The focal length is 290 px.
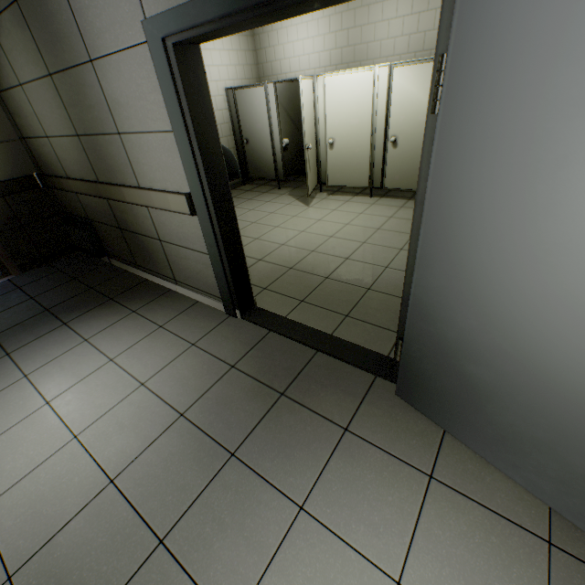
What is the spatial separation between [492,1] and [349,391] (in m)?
1.96

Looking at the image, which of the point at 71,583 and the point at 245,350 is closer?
the point at 71,583

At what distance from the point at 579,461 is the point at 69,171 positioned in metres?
4.93

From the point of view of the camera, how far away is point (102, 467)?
178 cm

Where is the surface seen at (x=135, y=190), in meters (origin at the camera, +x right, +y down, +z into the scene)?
(-1.45, -0.95, 2.71)

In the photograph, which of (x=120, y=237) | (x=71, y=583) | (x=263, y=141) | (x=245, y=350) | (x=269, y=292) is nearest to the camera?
(x=71, y=583)

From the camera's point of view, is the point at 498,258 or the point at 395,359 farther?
the point at 395,359

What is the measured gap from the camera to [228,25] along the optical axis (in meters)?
1.44

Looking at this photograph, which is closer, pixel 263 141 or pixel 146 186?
pixel 146 186

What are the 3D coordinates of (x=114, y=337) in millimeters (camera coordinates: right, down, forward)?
(-1704, 434, 2803)

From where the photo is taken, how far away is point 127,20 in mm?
1813

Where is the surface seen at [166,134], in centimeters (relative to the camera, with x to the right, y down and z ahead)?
(-92, -115, 214)

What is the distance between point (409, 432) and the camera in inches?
69.7

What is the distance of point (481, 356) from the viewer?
133cm

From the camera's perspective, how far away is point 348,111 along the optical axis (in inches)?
191

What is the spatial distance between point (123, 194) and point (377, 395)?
9.63 feet

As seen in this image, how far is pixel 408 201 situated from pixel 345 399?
4209 millimetres

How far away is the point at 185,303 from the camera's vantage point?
3.18 metres

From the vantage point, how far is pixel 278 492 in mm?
1576

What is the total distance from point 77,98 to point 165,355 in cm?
239

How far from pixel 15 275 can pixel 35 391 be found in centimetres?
283

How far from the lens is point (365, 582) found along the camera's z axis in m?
1.26

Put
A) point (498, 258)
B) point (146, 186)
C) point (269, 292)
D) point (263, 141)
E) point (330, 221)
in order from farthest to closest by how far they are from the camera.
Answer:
point (263, 141), point (330, 221), point (269, 292), point (146, 186), point (498, 258)
